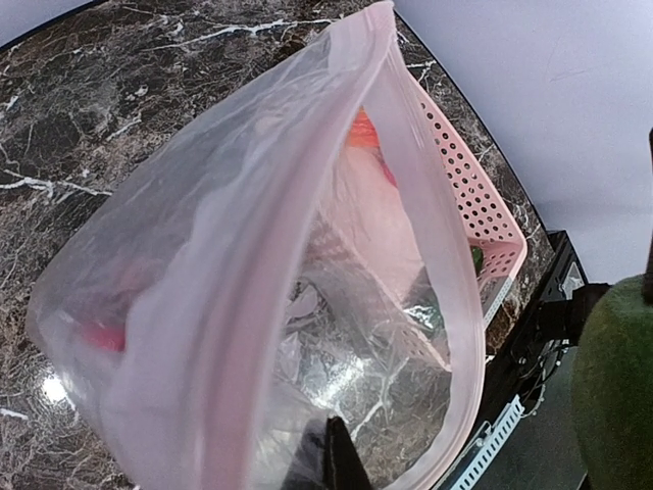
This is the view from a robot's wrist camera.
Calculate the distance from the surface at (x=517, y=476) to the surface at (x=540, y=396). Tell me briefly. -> 140 millimeters or so.
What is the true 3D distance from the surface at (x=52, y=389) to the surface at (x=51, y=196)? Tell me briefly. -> About 183 millimeters, straight-line.
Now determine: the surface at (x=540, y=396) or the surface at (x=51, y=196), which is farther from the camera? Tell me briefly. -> The surface at (x=540, y=396), I'd say.
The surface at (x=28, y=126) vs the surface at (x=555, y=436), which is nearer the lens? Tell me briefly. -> Going with the surface at (x=28, y=126).
